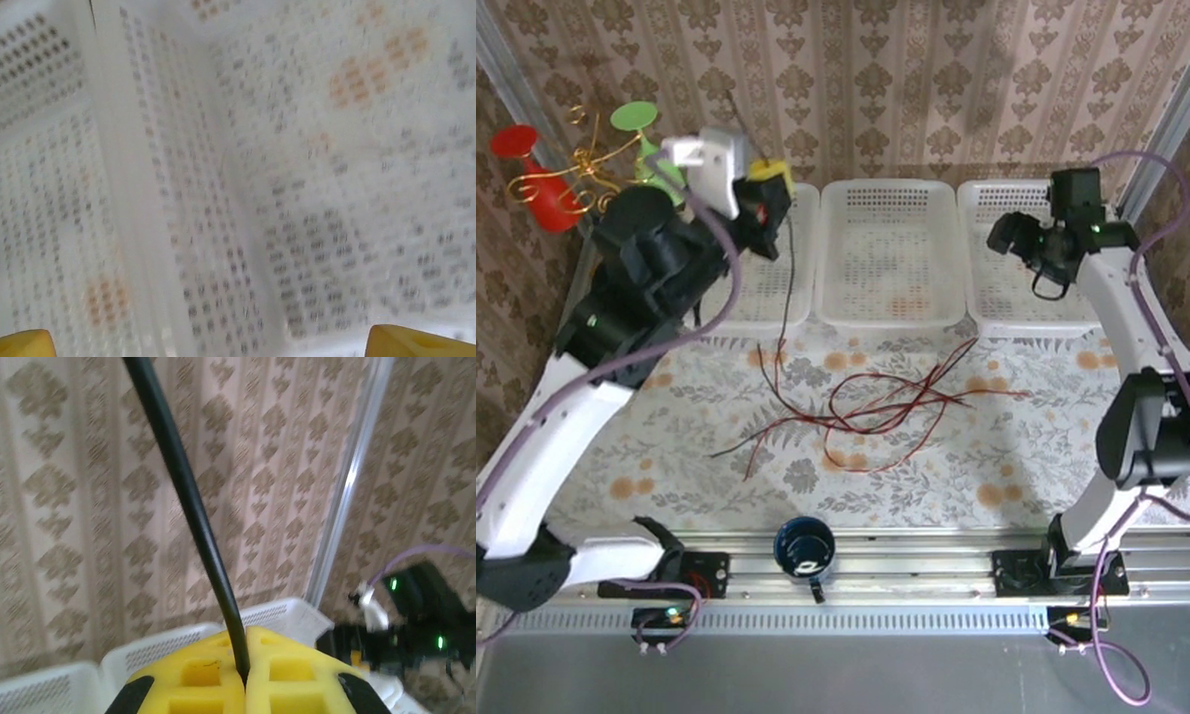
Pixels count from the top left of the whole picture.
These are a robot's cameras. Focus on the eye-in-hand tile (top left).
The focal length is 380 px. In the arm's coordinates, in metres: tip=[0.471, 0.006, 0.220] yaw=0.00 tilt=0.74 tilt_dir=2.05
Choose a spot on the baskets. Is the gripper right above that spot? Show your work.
Baskets: at (126, 164)
Going straight down, the gripper lands at: (314, 301)
Offset right in the image ≈ -0.091 m
Offset up in the image ≈ 0.086 m
Image right, in the arm's axes = (cos(yaw), sin(yaw)) = (cos(0.00), sin(0.00)) = (1.000, 0.000)
Image up, in the arm's axes = (-sin(yaw), cos(yaw)) = (0.000, 1.000)
Move = offset right × image right + offset up × image up = -0.091 × (1.000, 0.000) + 0.086 × (0.000, 1.000) = (-0.091, 0.086) m
New position = tip + move = (0.471, 0.006) + (-0.091, 0.086) = (0.380, 0.092) m
Length of the move = √((-0.091)² + 0.086²) = 0.125 m
Lined up (within 0.02 m)? 0.125 ≥ 0.02, so no
